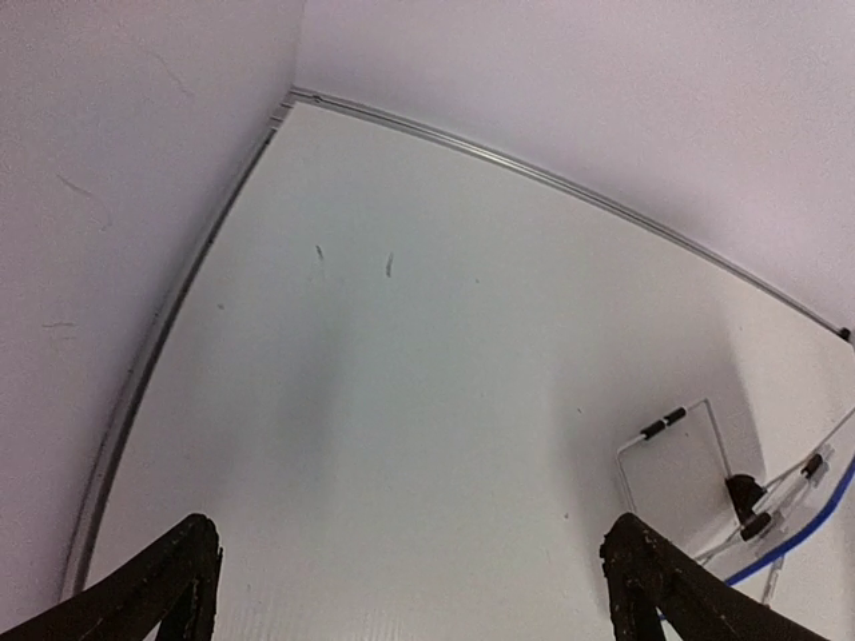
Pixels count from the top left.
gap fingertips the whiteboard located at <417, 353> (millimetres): 276
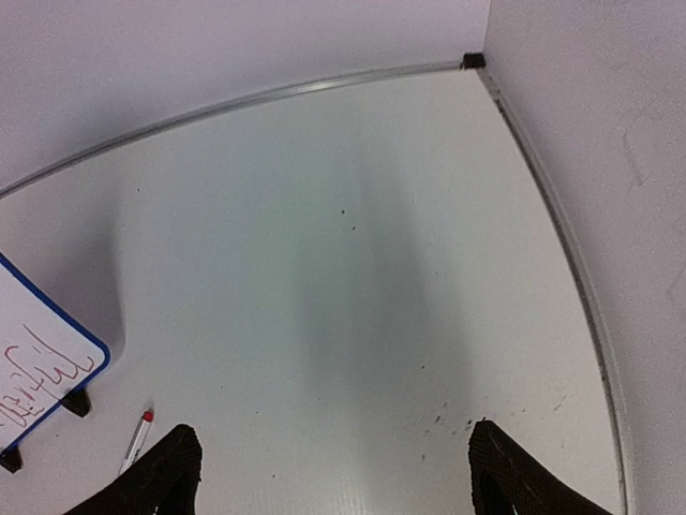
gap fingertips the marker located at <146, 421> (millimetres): 289
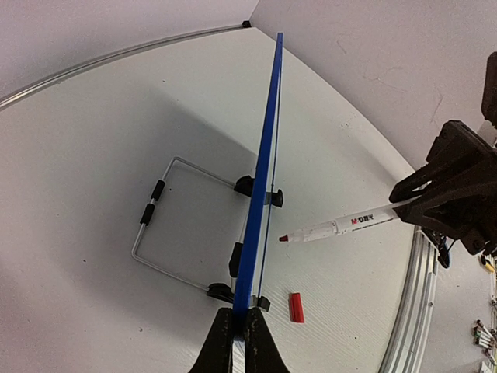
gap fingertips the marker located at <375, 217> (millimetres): 101
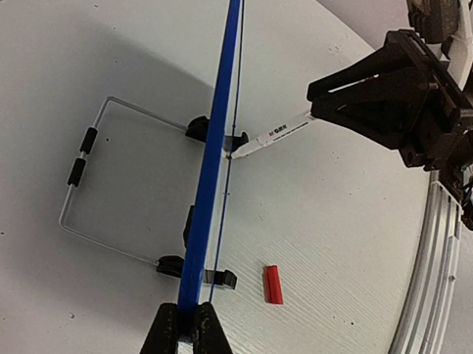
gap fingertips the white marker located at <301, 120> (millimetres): 179
